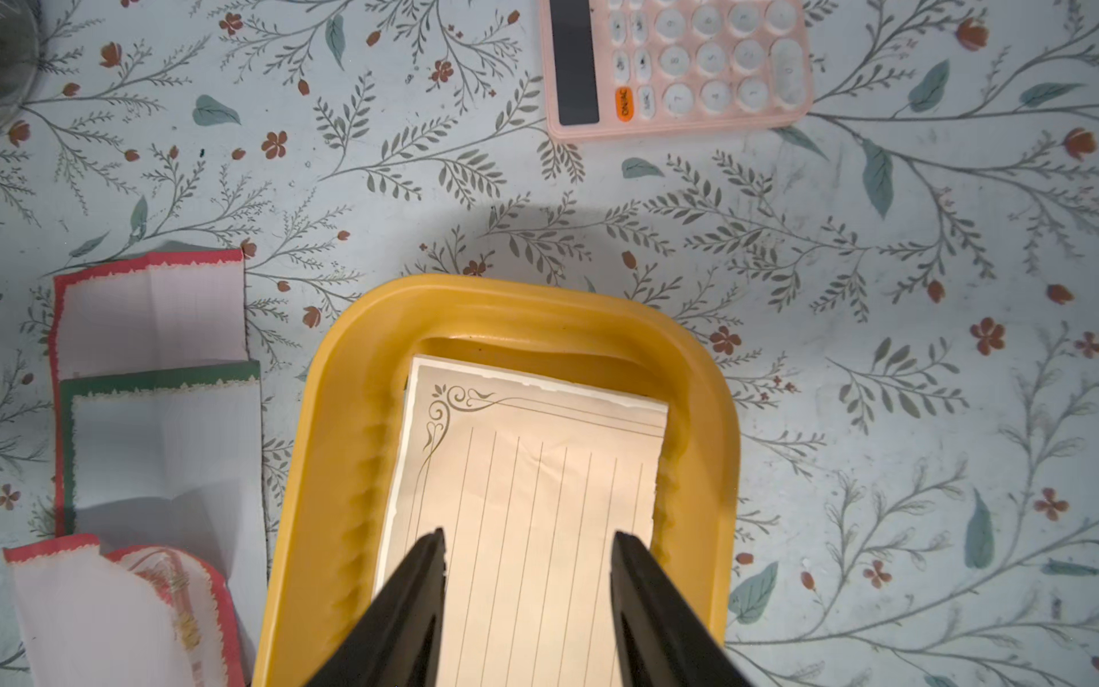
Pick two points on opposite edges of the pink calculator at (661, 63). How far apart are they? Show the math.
Actual size ≈ 14.1 cm
Opposite edges: (545, 71), (808, 54)
Size in the image = √((808 − 545)² + (71 − 54)²) = 264 px
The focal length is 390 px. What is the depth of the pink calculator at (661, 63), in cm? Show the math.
Distance = focal length × actual size ÷ size in the image = 390 × 14.1 ÷ 264 = 20.8 cm
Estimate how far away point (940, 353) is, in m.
0.200
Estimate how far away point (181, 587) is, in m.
0.199
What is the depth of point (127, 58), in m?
0.244
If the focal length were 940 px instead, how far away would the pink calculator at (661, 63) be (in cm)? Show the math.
Distance = focal length × actual size ÷ size in the image = 940 × 14.1 ÷ 264 = 50.2 cm
